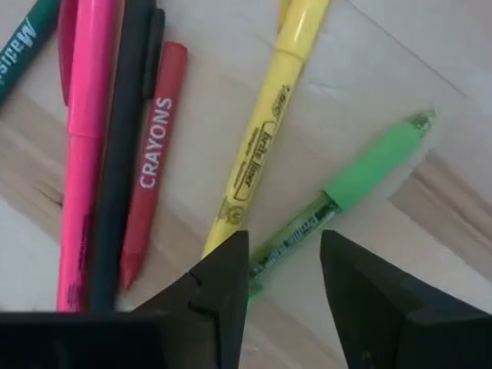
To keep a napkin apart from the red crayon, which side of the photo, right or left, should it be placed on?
right
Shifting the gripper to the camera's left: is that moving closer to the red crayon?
yes
